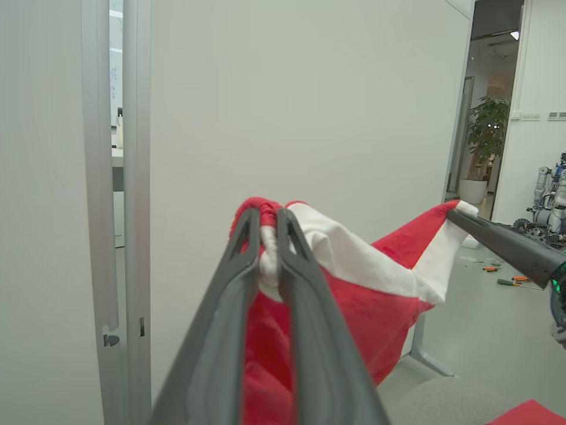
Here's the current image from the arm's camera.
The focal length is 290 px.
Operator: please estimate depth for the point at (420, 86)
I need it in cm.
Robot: Approximately 76cm
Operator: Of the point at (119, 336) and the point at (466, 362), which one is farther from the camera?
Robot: The point at (466, 362)
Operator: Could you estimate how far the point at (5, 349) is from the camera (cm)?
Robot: Approximately 34cm
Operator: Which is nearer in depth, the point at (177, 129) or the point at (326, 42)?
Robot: The point at (177, 129)
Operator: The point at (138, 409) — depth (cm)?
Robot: Approximately 48cm
